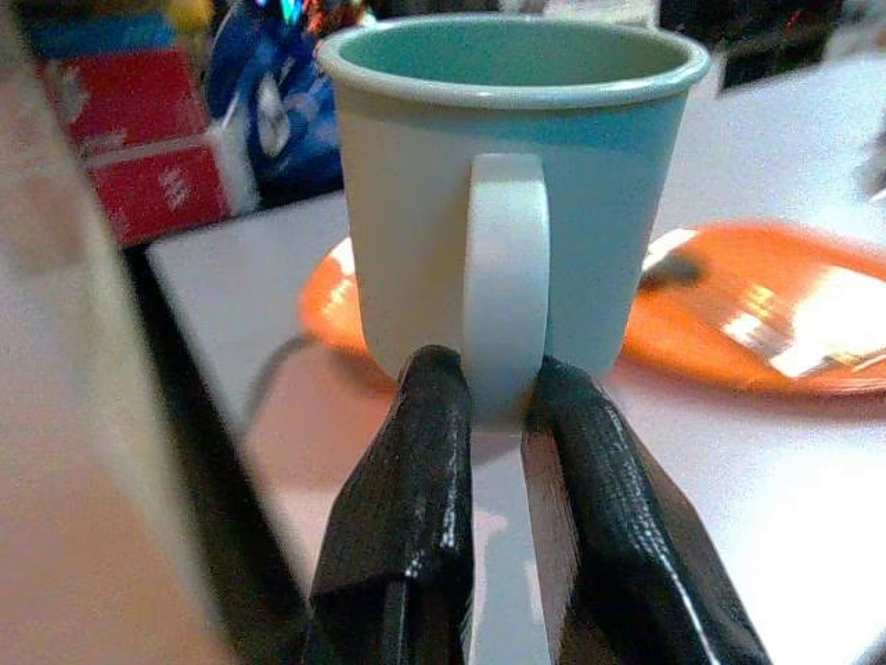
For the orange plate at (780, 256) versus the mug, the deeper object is the orange plate.
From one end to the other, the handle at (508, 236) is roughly 4.8cm.
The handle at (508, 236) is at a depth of 8.6cm.
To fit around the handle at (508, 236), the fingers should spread 1.3cm.
